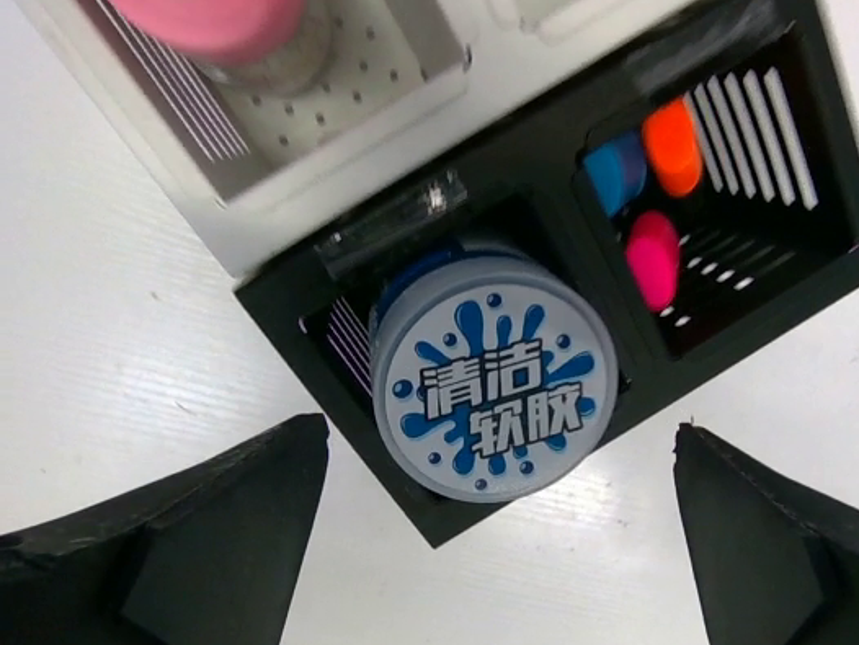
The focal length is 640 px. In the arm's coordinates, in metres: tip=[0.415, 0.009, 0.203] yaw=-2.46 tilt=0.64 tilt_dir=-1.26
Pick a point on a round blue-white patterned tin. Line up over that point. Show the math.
Round blue-white patterned tin: at (492, 360)
Going straight down, the gripper lands at: (481, 407)
Error right in the image ≈ 0.003 m
Error up in the image ≈ 0.013 m
Image right, in the arm's axes = (cos(yaw), sin(yaw)) = (cos(-2.46), sin(-2.46)) = (-0.777, -0.630)
Image up, in the arm's axes = (-sin(yaw), cos(yaw)) = (0.630, -0.777)
Move = error right × image right + error up × image up = 0.003 × (-0.777, -0.630) + 0.013 × (0.630, -0.777) = (0.006, -0.012) m
Target = tip + move = (0.415, 0.009) + (0.006, -0.012) = (0.421, -0.003) m
Length of the move = √(0.006² + (-0.012)²) = 0.013 m
Lined up before moving (within 0.02 m)? 0.013 < 0.02, so yes
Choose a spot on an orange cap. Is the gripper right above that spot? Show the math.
Orange cap: at (670, 131)
Going straight down, the gripper lands at: (481, 407)
Error right in the image ≈ 0.071 m
Error up in the image ≈ 0.071 m
Image right, in the arm's axes = (cos(yaw), sin(yaw)) = (cos(-2.46), sin(-2.46)) = (-0.777, -0.630)
Image up, in the arm's axes = (-sin(yaw), cos(yaw)) = (0.630, -0.777)
Move = error right × image right + error up × image up = 0.071 × (-0.777, -0.630) + 0.071 × (0.630, -0.777) = (-0.010, -0.100) m
Target = tip + move = (0.415, 0.009) + (-0.010, -0.100) = (0.405, -0.091) m
Length of the move = √((-0.010)² + (-0.100)²) = 0.100 m
Lined up (within 0.02 m)? 0.100 ≥ 0.02, so no
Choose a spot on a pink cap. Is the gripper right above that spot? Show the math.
Pink cap: at (222, 13)
Going straight down, the gripper lands at: (481, 407)
Error right in the image ≈ -0.054 m
Error up in the image ≈ 0.091 m
Image right, in the arm's axes = (cos(yaw), sin(yaw)) = (cos(-2.46), sin(-2.46)) = (-0.777, -0.630)
Image up, in the arm's axes = (-sin(yaw), cos(yaw)) = (0.630, -0.777)
Move = error right × image right + error up × image up = -0.054 × (-0.777, -0.630) + 0.091 × (0.630, -0.777) = (0.099, -0.037) m
Target = tip + move = (0.415, 0.009) + (0.099, -0.037) = (0.514, -0.028) m
Length of the move = √(0.099² + (-0.037)²) = 0.106 m
Lined up (within 0.02 m)? 0.106 ≥ 0.02, so no
